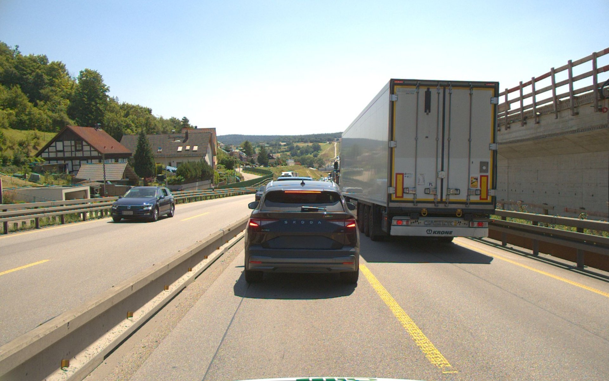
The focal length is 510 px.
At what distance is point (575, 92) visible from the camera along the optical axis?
16.8 m

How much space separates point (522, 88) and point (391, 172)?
11.4m

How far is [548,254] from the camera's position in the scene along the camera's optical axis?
12.4m

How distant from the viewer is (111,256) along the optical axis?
37.3ft

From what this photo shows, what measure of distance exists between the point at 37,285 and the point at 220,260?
3.60 meters

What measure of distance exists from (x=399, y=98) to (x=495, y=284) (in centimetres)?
497

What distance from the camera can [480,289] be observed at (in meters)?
7.76

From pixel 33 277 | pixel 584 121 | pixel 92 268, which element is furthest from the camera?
pixel 584 121

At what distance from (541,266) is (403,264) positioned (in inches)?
110

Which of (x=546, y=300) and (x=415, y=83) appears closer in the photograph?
(x=546, y=300)

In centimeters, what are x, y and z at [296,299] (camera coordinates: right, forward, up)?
(-19, 716, -149)

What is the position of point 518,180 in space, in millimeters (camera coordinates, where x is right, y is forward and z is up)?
(9842, 24102, 330)

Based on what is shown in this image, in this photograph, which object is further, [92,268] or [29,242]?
[29,242]

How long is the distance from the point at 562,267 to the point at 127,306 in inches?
334

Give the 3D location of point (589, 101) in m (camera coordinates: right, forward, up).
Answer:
(8.85, 16.17, 2.59)

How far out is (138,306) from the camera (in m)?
5.66

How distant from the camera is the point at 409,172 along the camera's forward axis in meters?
11.7

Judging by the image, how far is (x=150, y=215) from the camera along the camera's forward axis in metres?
22.3

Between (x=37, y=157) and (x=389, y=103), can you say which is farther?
(x=37, y=157)

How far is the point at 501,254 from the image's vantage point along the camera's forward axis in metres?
12.0

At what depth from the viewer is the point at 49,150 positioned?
75.7 meters

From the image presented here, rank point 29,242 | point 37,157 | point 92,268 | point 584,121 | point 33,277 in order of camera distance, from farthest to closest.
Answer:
point 37,157 → point 584,121 → point 29,242 → point 92,268 → point 33,277

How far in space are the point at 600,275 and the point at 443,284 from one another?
11.2 feet
